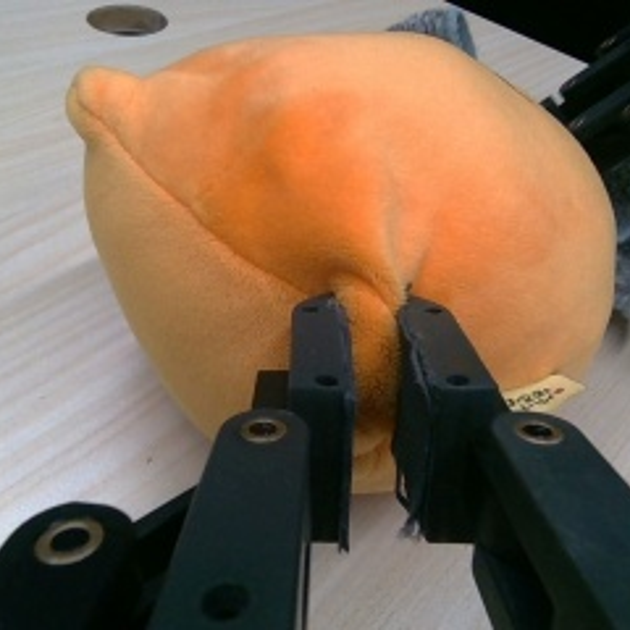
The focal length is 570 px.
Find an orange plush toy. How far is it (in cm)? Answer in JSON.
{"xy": [316, 164], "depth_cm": 9.5}
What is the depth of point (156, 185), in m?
0.111
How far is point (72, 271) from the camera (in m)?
0.210
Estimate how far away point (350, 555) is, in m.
0.155
